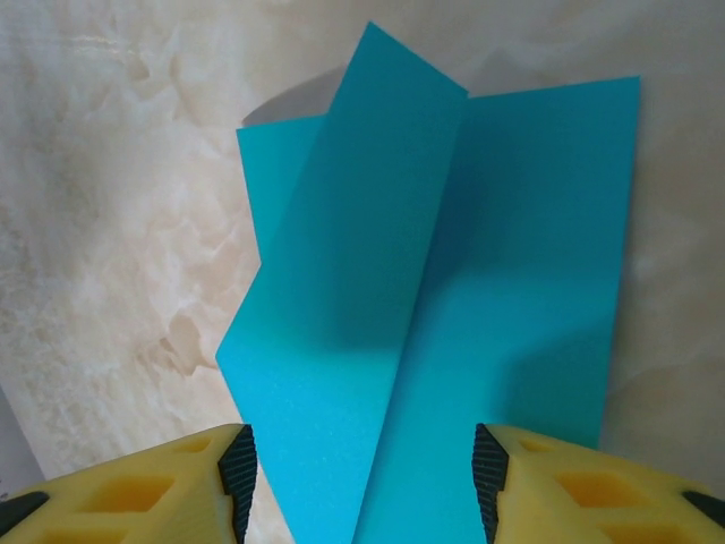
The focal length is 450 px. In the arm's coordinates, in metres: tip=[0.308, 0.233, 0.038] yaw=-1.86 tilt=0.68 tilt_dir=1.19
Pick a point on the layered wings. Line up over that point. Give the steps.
Layered wings: at (453, 307)
Going straight down, the gripper lands at: (416, 398)
Offset right in the image ≈ 0.007 m
Offset up in the image ≈ 0.026 m
Image right, in the arm's axes = (cos(yaw), sin(yaw)) = (cos(-1.86), sin(-1.86)) = (-0.285, -0.958)
Image up, in the arm's axes = (-sin(yaw), cos(yaw)) = (0.958, -0.285)
Move = offset right · image right + offset up · image up = 0.007 · (-0.285, -0.958) + 0.026 · (0.958, -0.285) = (0.023, -0.014) m
Goal = tip + move = (0.308, 0.233) + (0.023, -0.014) = (0.331, 0.219) m
Length of the move = √(0.023² + (-0.014)²) = 0.027 m
Lined up before moving (within 0.02 m)? 0.027 ≥ 0.02, so no
